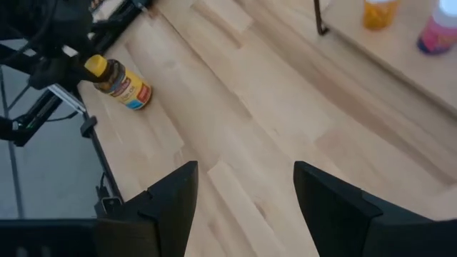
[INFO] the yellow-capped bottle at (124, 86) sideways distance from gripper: 22 cm left
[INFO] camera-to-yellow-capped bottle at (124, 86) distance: 48 cm
